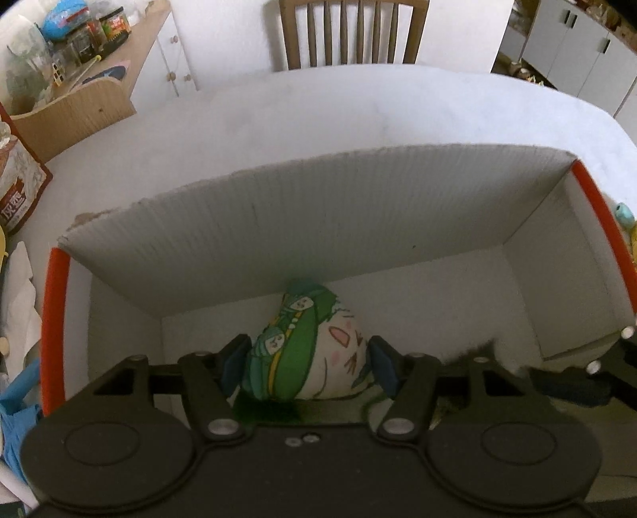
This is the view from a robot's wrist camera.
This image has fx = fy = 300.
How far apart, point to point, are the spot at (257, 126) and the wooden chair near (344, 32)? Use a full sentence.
Between the spot at (257, 126) and the wooden chair near (344, 32), the distance is 68.7 centimetres.

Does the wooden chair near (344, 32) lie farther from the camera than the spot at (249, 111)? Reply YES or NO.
YES

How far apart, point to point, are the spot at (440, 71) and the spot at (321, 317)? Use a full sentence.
The segment joining the spot at (440, 71) and the spot at (321, 317) has a length of 37.4 centimetres.

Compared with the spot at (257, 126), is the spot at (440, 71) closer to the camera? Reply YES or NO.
NO

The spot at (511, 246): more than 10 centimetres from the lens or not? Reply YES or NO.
YES

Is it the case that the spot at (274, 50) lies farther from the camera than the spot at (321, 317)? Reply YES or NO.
YES

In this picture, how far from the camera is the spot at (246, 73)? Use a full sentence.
From the lens, the spot at (246, 73) is about 84.0 centimetres away.

